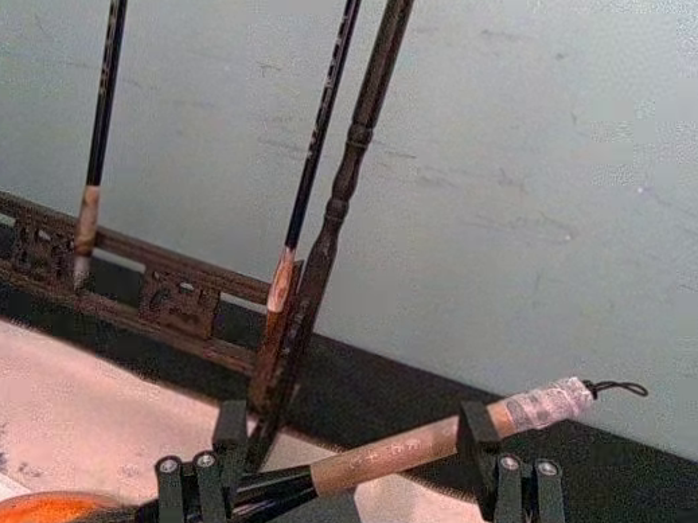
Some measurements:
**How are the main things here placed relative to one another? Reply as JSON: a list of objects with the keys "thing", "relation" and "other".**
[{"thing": "large light-wood handle", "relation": "between", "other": "gripper fingers"}, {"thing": "right-hand slim brush", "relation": "next to", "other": "turned wooden post"}, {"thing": "wooden rack", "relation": "in front of", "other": "grey-blue wall"}]

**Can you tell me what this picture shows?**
A gripper is at a large wooden-handled brush in front of a dark carved wooden rack where two slim, dark-handled brushes hang, with a pale grey-blue wall behind.

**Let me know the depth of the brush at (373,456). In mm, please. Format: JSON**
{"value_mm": 210}

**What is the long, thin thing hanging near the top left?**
It's a slim brush with a dark handle.

